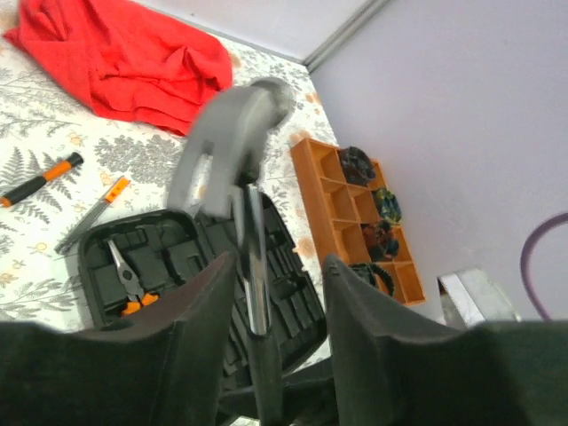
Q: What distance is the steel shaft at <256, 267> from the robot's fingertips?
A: 2.7 cm, roughly.
